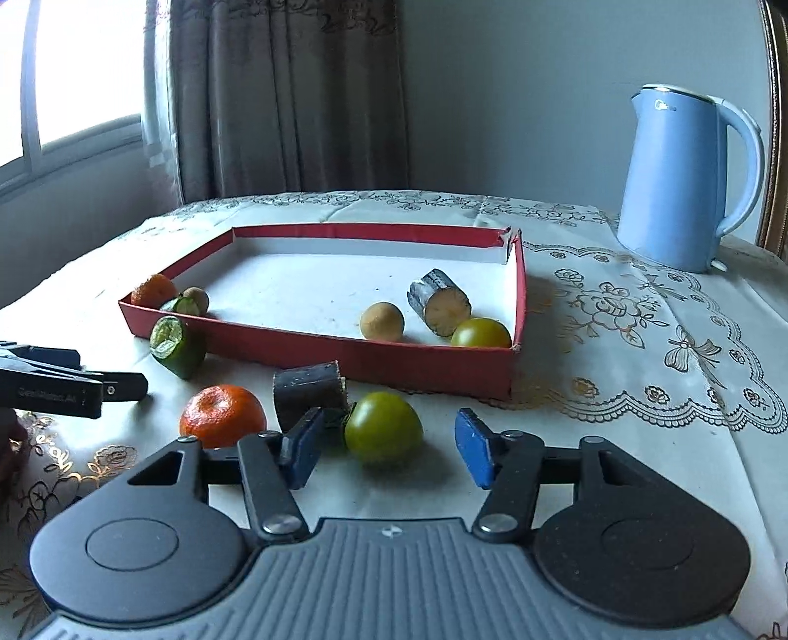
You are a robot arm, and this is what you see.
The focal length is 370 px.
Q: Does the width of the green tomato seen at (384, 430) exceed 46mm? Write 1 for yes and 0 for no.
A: 0
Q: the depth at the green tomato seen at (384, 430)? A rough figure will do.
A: The photo places the green tomato seen at (384, 430) at a depth of 152mm.
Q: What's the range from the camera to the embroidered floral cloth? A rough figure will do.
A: From where the picture was taken, the embroidered floral cloth is about 212mm away.
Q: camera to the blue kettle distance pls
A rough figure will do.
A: The camera is separated from the blue kettle by 333mm.
